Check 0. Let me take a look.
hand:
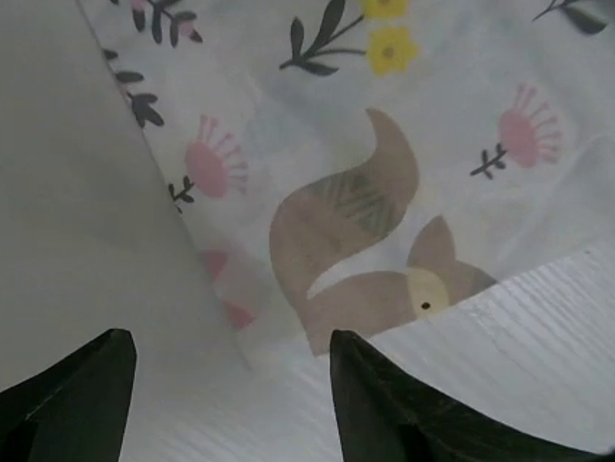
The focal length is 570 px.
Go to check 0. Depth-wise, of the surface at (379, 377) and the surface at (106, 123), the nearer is the surface at (379, 377).
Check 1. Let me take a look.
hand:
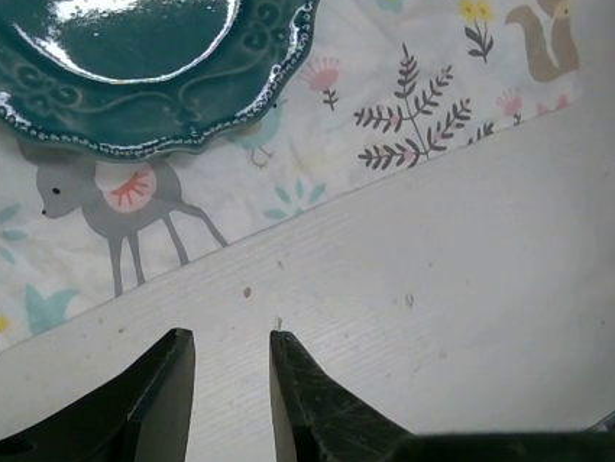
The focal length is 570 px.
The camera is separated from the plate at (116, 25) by 26.5 centimetres.
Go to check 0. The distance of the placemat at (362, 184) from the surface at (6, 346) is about 12.4 centimetres.
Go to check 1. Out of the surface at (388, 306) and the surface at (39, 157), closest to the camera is the surface at (39, 157).
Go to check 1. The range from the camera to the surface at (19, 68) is 24.1 centimetres.
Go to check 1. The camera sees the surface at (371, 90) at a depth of 33.7 centimetres.
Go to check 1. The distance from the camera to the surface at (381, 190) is 34.5 centimetres.
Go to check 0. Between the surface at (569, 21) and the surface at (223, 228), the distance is 11.7 centimetres.
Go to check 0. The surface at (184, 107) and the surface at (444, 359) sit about 11.4 centimetres from each other.
